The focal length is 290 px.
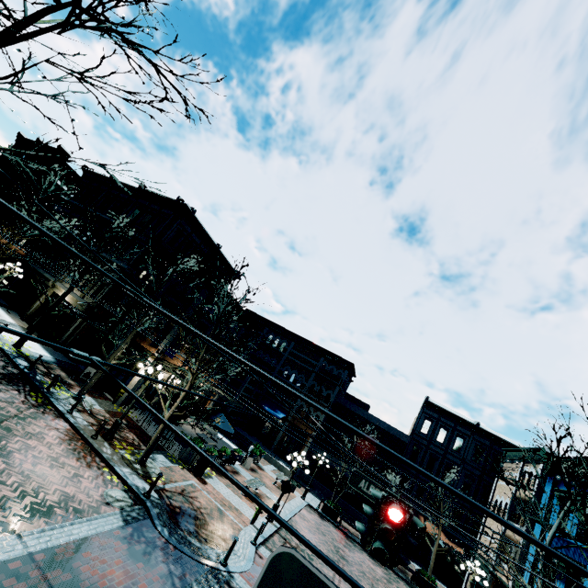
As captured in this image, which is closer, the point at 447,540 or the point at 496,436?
the point at 447,540

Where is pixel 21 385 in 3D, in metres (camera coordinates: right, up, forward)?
(-12.33, -4.14, 13.31)

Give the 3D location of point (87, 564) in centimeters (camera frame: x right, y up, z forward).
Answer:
(-493, -647, 703)

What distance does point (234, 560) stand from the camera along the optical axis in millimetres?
10539

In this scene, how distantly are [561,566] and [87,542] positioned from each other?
68.2 ft

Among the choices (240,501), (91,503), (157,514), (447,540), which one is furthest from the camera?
(447,540)

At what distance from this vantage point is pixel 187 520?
11117mm

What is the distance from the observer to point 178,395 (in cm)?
1955

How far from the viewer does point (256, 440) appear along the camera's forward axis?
30984 mm

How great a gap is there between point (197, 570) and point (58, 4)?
13745mm

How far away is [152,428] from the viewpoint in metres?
17.7

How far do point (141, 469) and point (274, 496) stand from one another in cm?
1048

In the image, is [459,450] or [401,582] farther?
[459,450]

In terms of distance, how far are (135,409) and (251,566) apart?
10.7 m

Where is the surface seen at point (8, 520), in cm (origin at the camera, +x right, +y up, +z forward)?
(-669, -531, 689)

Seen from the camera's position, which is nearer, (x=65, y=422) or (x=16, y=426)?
(x=16, y=426)

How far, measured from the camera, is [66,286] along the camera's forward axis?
924 inches

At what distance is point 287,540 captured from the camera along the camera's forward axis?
14719 mm

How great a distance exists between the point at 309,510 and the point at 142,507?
15.5m

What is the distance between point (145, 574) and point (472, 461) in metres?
31.5

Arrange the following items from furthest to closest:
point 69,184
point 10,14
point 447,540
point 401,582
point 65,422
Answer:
point 69,184
point 447,540
point 401,582
point 65,422
point 10,14

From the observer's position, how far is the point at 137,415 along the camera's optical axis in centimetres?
1812

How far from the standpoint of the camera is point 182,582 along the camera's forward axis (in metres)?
8.26
